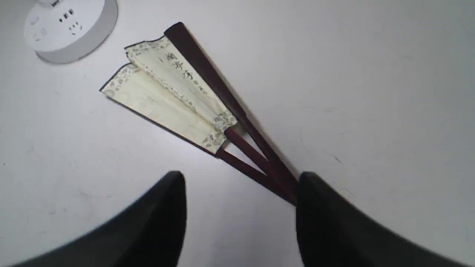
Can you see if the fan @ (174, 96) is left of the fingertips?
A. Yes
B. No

A

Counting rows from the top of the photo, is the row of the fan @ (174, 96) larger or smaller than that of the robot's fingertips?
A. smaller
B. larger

A

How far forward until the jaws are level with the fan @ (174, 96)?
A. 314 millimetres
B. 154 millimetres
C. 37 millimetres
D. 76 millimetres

A

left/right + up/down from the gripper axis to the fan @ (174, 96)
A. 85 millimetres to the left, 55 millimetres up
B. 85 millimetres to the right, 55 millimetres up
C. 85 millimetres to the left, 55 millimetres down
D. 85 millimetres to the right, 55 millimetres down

C

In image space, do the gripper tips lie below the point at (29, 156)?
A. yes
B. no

A

